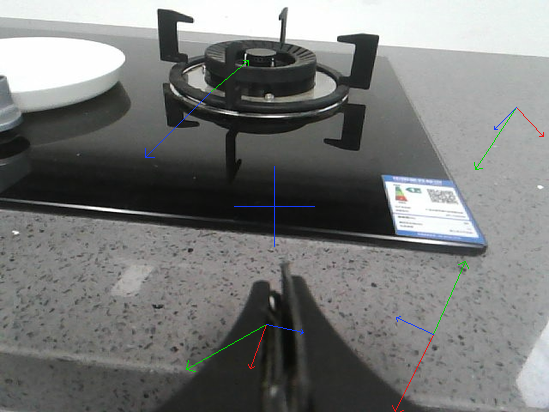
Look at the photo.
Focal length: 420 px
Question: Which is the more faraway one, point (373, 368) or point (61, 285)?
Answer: Point (61, 285).

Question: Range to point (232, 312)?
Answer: Roughly 18.1 cm.

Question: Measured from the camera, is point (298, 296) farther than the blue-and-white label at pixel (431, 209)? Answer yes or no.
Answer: No.

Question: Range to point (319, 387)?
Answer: Roughly 6.6 cm.

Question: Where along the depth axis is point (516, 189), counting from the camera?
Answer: Roughly 28.8 cm.

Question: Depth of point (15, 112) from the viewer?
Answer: Roughly 29.5 cm.

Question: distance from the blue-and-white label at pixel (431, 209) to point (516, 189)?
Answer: Roughly 8.5 cm.

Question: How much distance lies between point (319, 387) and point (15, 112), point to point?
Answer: Roughly 30.7 cm.

